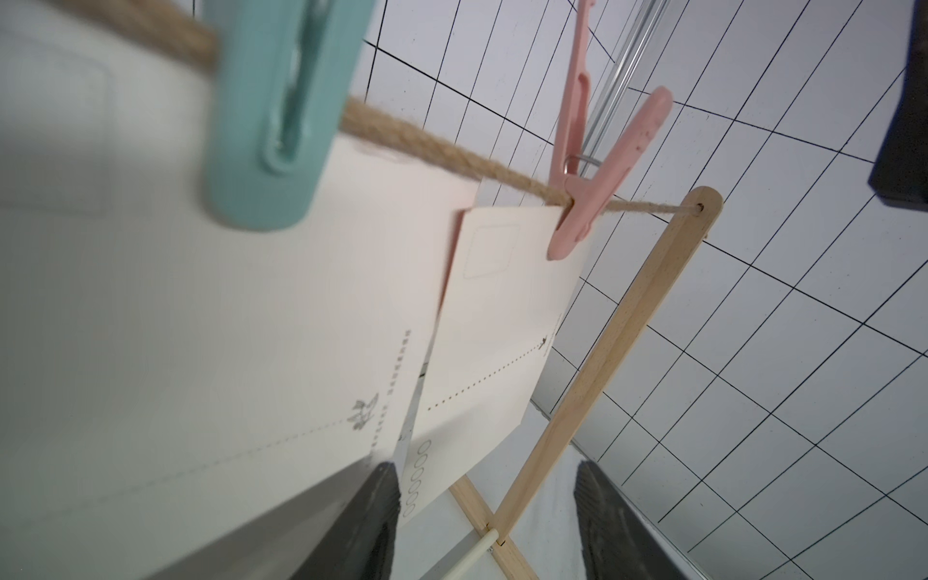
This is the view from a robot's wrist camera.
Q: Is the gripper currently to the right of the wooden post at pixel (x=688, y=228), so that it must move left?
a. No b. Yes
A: a
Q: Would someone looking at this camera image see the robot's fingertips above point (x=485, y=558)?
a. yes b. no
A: a
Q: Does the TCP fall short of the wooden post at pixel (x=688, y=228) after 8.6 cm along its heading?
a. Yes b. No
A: a
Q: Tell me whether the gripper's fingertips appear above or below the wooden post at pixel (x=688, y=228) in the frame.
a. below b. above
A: a
